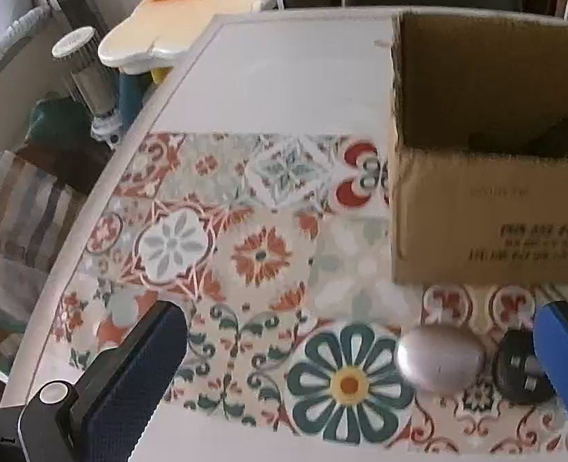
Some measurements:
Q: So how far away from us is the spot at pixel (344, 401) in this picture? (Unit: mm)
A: 278 millimetres
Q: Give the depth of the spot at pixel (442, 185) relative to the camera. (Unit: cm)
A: 20.6 centimetres
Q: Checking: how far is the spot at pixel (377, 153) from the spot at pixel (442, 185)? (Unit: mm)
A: 202 millimetres
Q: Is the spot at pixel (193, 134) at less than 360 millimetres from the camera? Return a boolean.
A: False
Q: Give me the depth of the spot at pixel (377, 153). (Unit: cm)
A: 40.1 centimetres
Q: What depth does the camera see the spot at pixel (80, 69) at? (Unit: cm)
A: 134.0 centimetres
